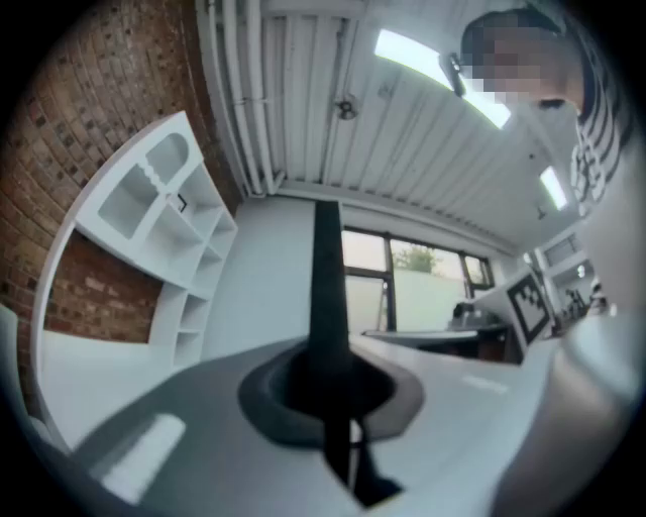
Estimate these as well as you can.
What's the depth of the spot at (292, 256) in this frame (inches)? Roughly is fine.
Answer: From the viewpoint of this photo, the spot at (292, 256) is 61 inches away.
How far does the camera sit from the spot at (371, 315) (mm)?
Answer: Relative to the camera, the spot at (371, 315) sits at a depth of 1826 millimeters.
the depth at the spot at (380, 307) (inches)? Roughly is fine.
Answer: The spot at (380, 307) sits 74 inches from the camera.
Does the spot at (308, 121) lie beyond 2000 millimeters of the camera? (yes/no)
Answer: No
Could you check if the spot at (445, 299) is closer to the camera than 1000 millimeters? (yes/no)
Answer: No
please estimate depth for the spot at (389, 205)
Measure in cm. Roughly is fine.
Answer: From where the picture was taken, the spot at (389, 205) is about 192 centimeters away.
